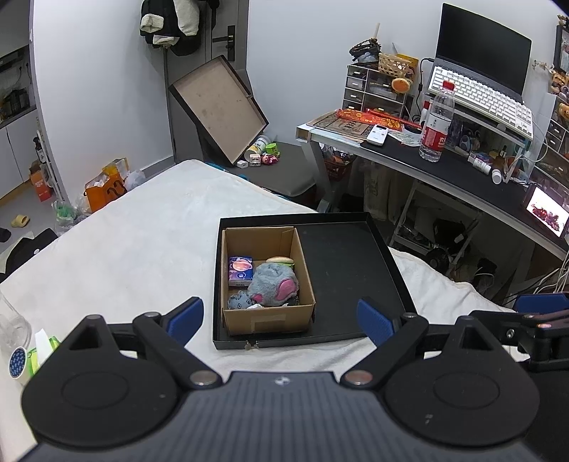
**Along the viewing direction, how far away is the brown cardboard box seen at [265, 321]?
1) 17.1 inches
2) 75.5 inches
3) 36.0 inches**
1

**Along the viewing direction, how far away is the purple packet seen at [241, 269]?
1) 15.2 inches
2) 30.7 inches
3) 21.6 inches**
3

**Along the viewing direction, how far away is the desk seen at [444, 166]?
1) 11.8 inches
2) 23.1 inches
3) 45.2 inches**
2

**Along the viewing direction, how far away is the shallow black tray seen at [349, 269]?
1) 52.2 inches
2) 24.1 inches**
2

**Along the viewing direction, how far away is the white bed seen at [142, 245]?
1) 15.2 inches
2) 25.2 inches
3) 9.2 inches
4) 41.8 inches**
2

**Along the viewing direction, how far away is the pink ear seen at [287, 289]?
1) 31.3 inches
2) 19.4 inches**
2

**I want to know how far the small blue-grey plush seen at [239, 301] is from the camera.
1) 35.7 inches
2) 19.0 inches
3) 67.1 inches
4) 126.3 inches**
2

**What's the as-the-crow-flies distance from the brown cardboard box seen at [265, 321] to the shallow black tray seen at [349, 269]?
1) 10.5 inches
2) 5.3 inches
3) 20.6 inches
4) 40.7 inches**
1

